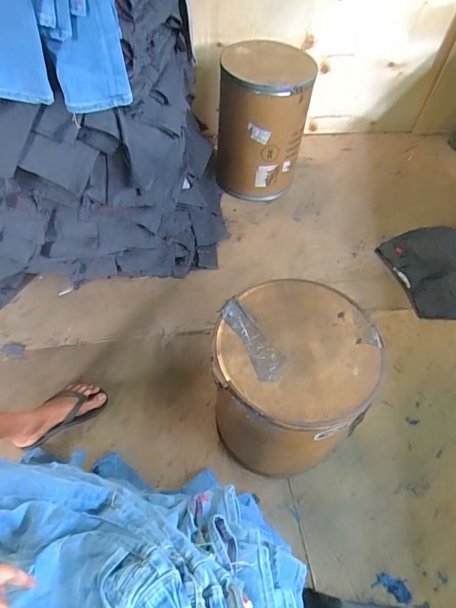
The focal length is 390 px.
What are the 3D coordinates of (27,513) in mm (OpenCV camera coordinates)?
(-292, 306, 575)

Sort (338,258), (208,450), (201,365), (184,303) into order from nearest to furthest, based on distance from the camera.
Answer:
1. (208,450)
2. (201,365)
3. (184,303)
4. (338,258)

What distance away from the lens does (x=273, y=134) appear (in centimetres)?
142.0

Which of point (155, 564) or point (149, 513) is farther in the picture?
point (149, 513)

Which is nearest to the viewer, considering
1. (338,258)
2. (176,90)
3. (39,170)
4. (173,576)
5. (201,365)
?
(173,576)

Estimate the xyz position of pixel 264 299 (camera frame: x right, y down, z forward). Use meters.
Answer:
(0.084, -0.009, 0.877)

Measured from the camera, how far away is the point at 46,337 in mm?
1218

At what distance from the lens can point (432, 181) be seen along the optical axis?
1.777 m

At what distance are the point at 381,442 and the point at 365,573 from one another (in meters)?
0.325

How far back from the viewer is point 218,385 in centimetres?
77.2

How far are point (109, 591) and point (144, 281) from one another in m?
0.995

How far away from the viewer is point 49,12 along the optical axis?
635mm

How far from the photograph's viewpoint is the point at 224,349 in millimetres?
797

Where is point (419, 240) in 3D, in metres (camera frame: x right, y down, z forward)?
(0.761, -0.251, 1.533)

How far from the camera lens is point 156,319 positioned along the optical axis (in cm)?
128.3

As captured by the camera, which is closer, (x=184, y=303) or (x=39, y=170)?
(x=39, y=170)

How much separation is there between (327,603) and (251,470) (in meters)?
0.321

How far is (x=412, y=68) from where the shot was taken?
1.805 meters

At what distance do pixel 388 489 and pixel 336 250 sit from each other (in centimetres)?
85.0

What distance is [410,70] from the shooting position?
5.953 feet

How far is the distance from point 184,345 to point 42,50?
2.651 ft

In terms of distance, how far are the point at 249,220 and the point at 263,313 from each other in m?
0.804

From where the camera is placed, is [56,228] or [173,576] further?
[56,228]
